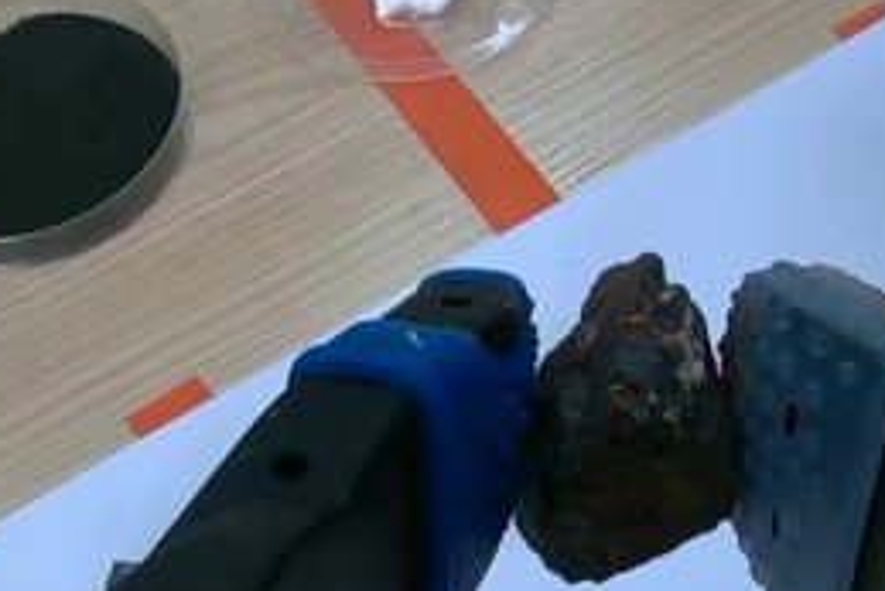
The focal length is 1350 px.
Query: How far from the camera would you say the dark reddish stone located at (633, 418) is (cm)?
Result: 13.2 cm
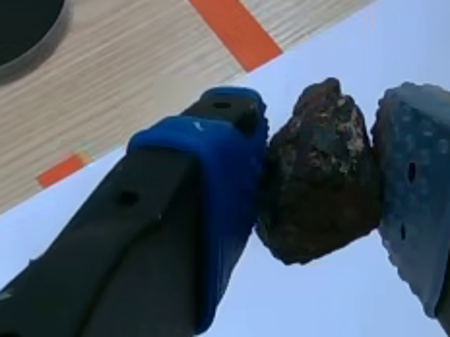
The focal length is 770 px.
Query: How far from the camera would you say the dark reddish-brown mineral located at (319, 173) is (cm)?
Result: 13.1 cm
